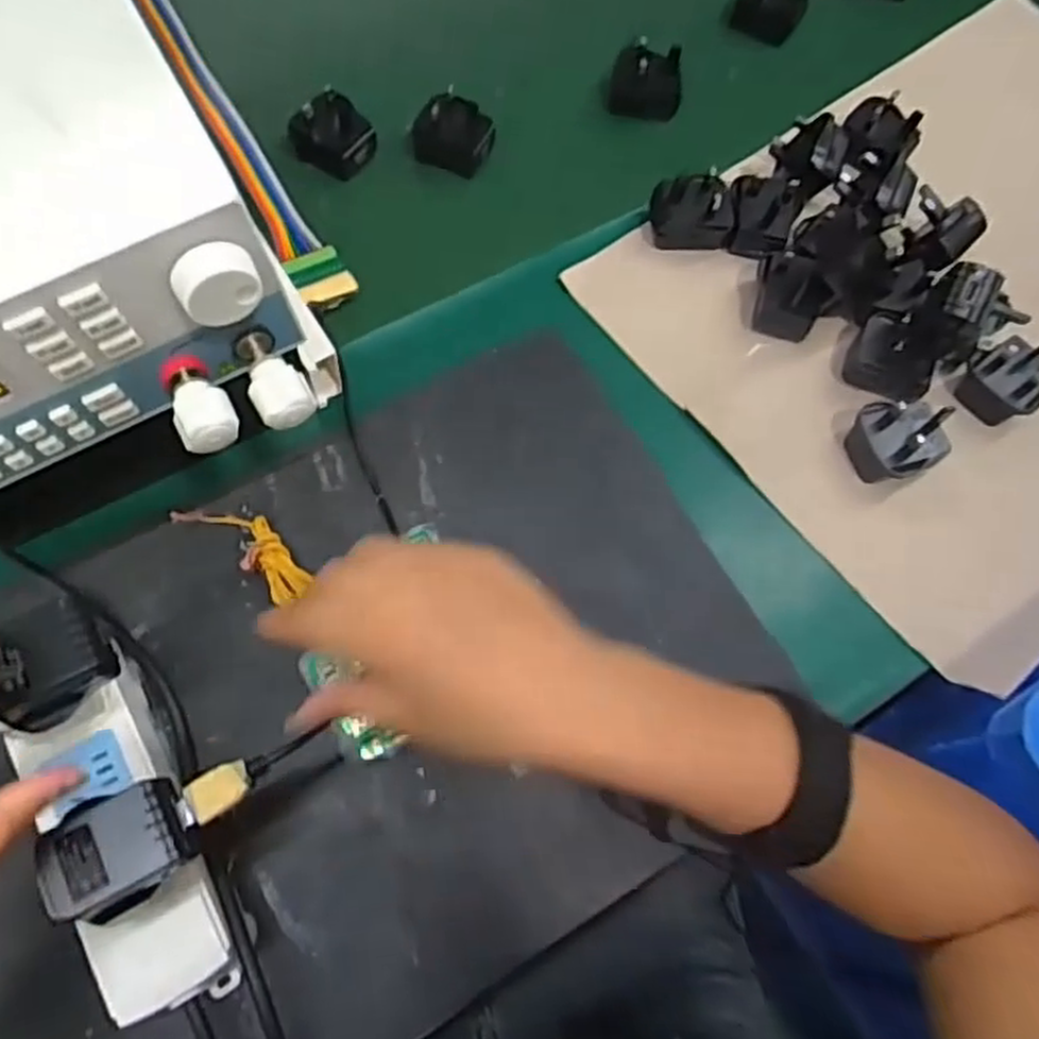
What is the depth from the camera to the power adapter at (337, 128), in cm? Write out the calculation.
Edge pixels: (302, 105), (362, 170)
Physical size parallel to the image plane ≈ 6.0 cm
Apparent size = sqrt((362 - 302)^2 + (170 - 105)^2) = 88 px
Focal length ≈ 800 px
Distance from the camera = focal length * physical size / apparent size = 800 * 6.0 / 88 = 54.5 cm
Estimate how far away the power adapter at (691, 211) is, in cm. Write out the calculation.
Edge pixels: (647, 214), (734, 214)
Physical size parallel to the image plane ≈ 5.7 cm
Apparent size = 734 - 647 = 87 px
Distance from the camera = focal length * physical size / apparent size = 800 * 5.7 / 87 = 52.4 cm
